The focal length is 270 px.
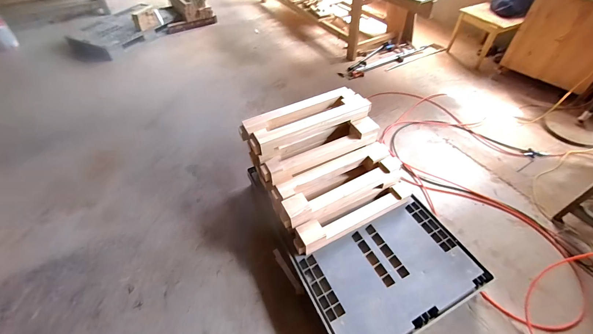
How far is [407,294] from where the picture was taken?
119.8cm

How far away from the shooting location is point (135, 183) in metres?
1.824

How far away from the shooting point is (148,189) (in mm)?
1788

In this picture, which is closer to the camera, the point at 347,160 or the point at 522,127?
the point at 347,160

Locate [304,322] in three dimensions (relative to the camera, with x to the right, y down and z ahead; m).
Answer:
(0.041, 0.764, 1.335)

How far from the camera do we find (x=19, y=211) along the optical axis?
1.686m

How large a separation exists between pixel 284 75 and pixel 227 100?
61.9cm

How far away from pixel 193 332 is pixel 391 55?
8.631 ft

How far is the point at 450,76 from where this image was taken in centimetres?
226.2

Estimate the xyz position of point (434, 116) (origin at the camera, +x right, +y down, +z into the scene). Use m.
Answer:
(1.046, -0.386, 2.063)

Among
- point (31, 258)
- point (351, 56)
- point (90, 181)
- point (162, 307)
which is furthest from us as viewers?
point (351, 56)

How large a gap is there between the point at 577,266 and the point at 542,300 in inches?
10.51

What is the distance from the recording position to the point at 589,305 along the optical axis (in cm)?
118.5

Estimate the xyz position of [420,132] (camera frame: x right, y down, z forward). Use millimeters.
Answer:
(906, -250, 1981)

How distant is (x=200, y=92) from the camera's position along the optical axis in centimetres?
259.3

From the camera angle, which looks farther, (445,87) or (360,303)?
(445,87)

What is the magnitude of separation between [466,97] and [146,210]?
2.494m

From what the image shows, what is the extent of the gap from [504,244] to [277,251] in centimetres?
117.0

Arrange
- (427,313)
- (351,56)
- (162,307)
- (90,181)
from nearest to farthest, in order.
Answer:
(427,313), (162,307), (90,181), (351,56)

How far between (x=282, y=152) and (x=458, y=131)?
1.341 metres

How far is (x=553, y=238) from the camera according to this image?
4.584 ft

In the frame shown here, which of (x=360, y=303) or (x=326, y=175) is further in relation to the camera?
(x=326, y=175)

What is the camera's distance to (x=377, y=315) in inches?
45.48
